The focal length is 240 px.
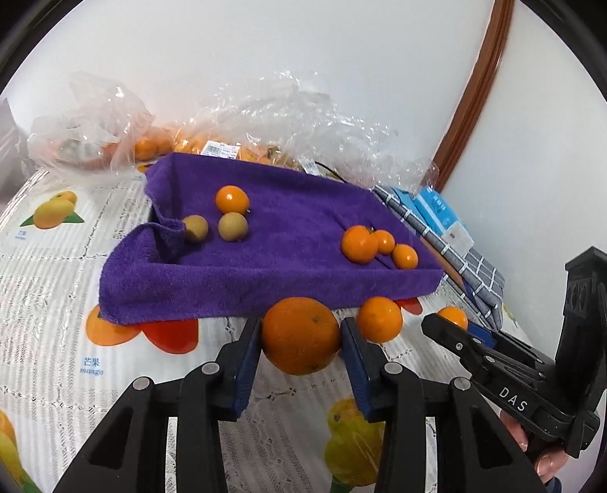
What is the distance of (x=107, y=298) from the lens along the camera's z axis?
0.346ft

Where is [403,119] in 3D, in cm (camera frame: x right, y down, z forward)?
(26.5, -34.3, 53.2)

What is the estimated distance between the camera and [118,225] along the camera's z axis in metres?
0.173

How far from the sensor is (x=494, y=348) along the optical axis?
13.7 centimetres

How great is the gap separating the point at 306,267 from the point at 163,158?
0.208m

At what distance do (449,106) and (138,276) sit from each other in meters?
0.831

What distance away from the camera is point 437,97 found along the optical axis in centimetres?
51.1

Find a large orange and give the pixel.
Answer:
(300, 336)

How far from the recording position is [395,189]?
0.448 metres

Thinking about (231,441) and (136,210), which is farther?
(136,210)

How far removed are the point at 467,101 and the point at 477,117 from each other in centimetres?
6.0

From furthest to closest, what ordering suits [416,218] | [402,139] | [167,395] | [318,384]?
[402,139]
[416,218]
[318,384]
[167,395]

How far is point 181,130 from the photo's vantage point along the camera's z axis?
0.326m

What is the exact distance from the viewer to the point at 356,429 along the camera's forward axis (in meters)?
0.116

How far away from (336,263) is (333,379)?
0.414 ft

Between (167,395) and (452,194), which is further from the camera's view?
(452,194)

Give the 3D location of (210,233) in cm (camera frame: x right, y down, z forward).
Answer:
(-8.6, -1.2, 20.8)

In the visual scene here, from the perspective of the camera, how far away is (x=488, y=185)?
0.533 metres
